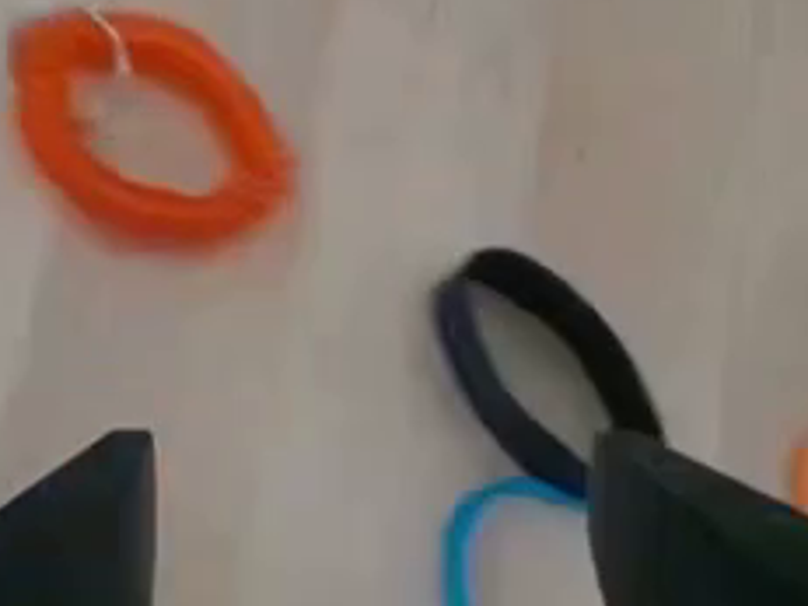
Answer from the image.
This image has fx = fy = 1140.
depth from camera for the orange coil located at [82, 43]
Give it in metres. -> Approx. 0.22 m.
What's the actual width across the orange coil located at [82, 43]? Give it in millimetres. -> Approx. 55 mm.
